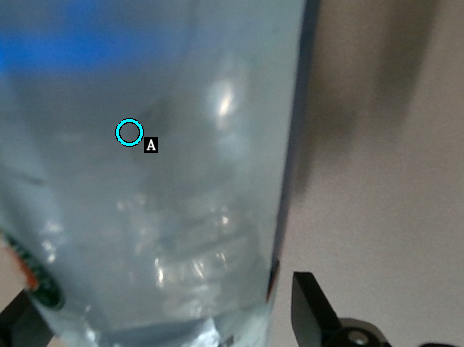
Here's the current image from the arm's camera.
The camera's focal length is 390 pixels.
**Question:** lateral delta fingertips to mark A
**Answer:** left: 10 mm

